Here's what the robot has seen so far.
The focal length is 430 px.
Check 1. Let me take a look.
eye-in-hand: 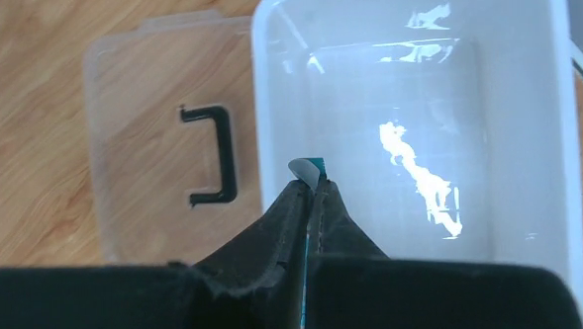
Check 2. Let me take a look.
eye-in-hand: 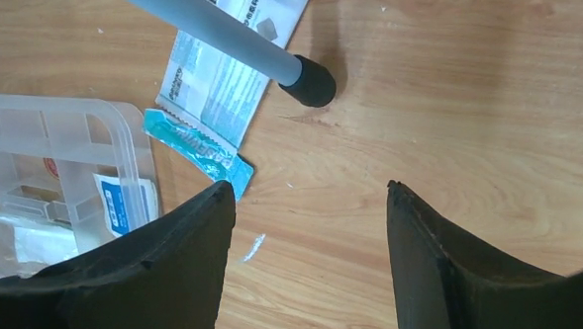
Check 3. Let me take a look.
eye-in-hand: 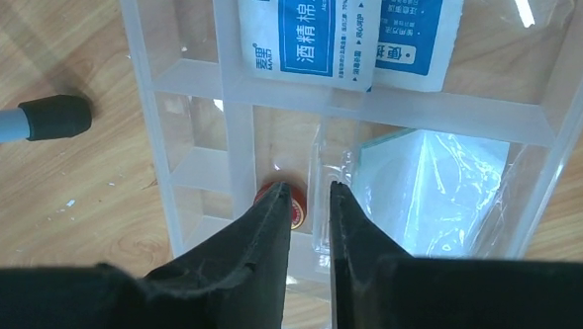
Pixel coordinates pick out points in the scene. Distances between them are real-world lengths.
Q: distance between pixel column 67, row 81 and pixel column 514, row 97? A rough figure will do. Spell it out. Twenty centimetres.
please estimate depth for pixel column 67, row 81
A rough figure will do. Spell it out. Twenty centimetres.
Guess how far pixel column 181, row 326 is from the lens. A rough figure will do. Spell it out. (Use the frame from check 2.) Ten centimetres.
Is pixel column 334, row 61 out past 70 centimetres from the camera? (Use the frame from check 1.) No.
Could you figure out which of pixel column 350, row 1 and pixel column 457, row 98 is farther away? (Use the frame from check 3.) Pixel column 457, row 98.
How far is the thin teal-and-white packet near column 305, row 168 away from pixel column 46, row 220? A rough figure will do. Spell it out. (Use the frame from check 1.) Thirty-four centimetres.
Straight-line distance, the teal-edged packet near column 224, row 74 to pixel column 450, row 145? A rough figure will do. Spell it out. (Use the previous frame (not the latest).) Twelve centimetres.
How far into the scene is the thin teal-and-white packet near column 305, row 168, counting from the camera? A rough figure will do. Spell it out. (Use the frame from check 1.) Fifteen centimetres.
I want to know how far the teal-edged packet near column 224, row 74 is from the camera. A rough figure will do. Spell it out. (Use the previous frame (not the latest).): Twenty-three centimetres.
